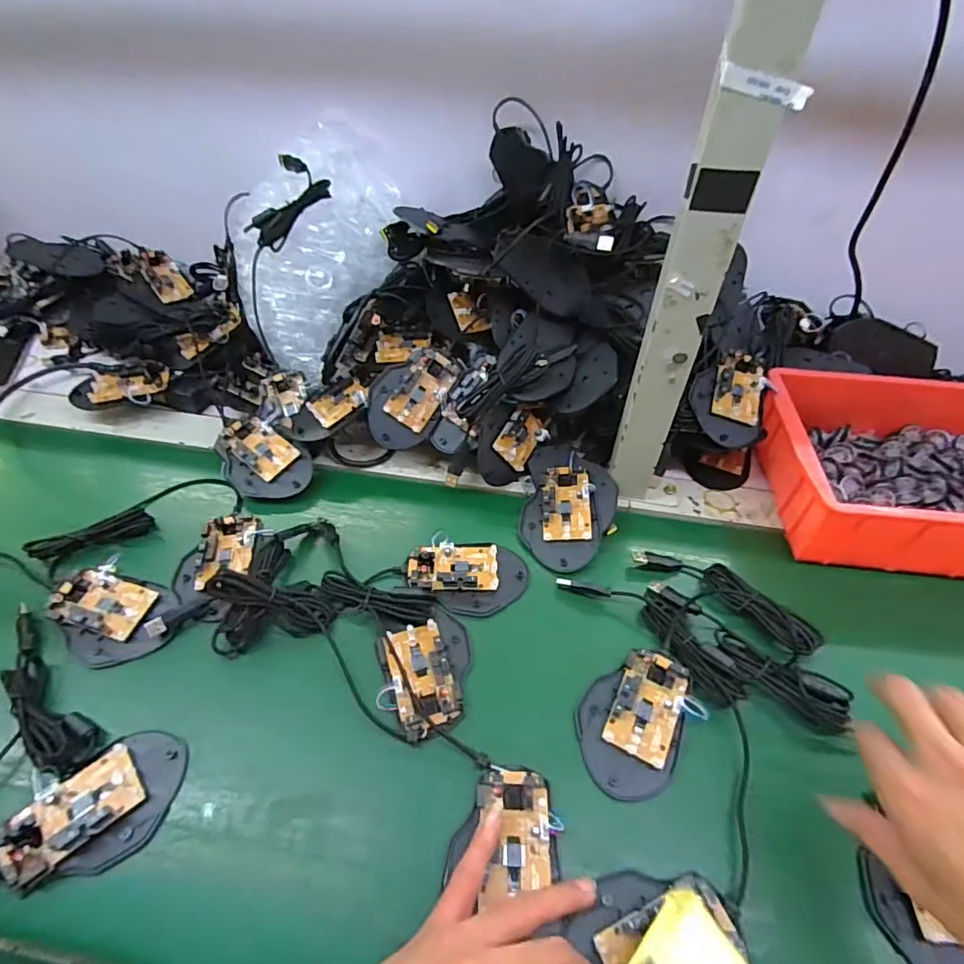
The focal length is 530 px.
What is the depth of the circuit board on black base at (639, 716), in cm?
39.1
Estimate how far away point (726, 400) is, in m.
0.522
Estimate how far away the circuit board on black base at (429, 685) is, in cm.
41.5
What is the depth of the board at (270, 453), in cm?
54.2
